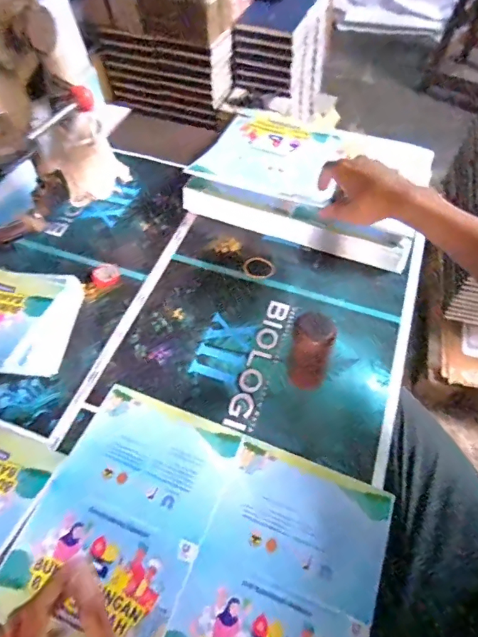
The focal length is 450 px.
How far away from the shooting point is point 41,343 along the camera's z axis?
1.600ft

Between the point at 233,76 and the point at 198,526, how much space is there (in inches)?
61.22

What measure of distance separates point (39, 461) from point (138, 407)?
10.4 centimetres

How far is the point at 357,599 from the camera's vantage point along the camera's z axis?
396 millimetres

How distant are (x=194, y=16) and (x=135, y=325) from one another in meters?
1.212

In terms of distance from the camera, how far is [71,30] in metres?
0.665

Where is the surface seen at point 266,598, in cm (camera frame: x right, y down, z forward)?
(2.4, 23.5, 40.0)

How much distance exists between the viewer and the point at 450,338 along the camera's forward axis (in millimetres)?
1230

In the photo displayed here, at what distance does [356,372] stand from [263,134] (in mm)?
398

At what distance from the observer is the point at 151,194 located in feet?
2.201

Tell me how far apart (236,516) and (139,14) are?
1.578 meters

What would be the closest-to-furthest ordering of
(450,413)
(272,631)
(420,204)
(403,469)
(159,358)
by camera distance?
1. (272,631)
2. (420,204)
3. (159,358)
4. (403,469)
5. (450,413)

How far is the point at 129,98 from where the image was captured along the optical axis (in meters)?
1.702

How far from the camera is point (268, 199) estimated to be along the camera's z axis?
23.07 inches

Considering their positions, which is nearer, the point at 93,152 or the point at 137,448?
the point at 137,448

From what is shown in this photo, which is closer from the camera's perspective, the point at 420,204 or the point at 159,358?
the point at 420,204

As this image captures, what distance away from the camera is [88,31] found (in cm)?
152.3

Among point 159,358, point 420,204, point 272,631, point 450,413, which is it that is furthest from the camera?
point 450,413

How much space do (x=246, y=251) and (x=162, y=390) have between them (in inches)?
8.69

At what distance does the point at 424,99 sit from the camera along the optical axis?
2.459m

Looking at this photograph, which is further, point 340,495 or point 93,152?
point 93,152

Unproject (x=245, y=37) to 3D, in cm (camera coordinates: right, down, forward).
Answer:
(2.2, -95.4, 145.9)

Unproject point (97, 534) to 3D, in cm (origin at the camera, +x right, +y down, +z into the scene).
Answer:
(-12.7, 19.3, 42.9)
